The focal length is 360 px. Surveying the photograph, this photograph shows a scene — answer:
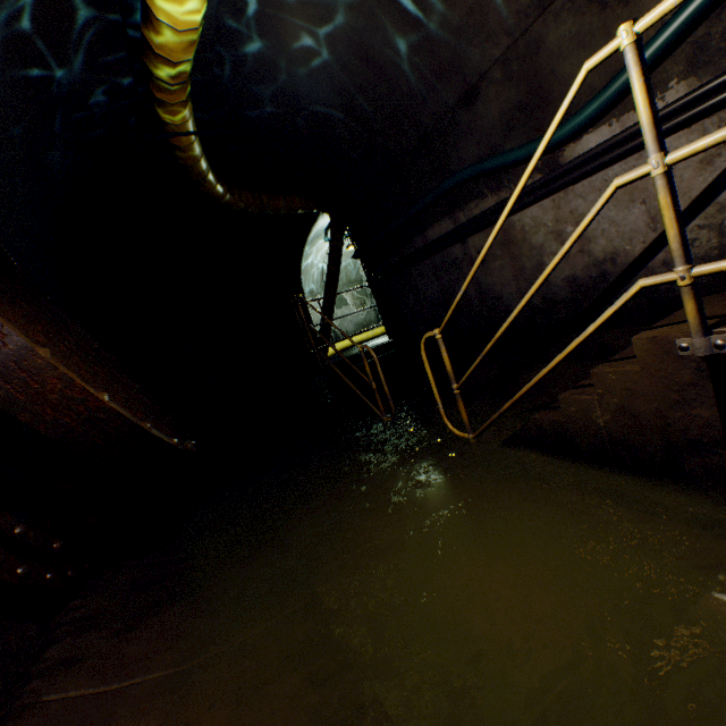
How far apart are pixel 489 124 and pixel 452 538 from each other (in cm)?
365

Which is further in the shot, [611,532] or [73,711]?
[611,532]

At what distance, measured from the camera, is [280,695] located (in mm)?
1525

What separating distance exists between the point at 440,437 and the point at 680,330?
232 cm

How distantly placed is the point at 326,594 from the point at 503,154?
12.7 ft

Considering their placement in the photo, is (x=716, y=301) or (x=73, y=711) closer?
(x=73, y=711)

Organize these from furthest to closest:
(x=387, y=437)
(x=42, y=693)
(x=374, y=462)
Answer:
1. (x=387, y=437)
2. (x=374, y=462)
3. (x=42, y=693)

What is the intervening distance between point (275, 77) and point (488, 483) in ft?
16.7

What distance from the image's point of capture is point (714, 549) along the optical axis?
166cm

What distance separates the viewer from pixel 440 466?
3350 mm

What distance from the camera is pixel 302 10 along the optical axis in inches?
141

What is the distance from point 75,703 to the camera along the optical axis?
155 cm

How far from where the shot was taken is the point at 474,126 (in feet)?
11.8

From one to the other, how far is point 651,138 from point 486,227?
8.60 ft

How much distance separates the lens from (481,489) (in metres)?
2.77

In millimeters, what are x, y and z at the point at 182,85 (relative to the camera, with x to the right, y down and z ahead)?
(-1787, -2740, 3586)

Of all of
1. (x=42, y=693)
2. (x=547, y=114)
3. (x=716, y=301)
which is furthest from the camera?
(x=547, y=114)

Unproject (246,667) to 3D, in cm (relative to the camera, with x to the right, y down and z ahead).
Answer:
(-55, 143, 171)

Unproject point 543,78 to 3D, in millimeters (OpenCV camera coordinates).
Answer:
(1464, -2300, 2938)

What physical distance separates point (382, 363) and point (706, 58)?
4.56 metres

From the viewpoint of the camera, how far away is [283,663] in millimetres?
1684

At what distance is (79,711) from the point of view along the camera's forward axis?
1.52 metres

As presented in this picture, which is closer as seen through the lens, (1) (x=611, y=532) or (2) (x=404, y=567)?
(1) (x=611, y=532)
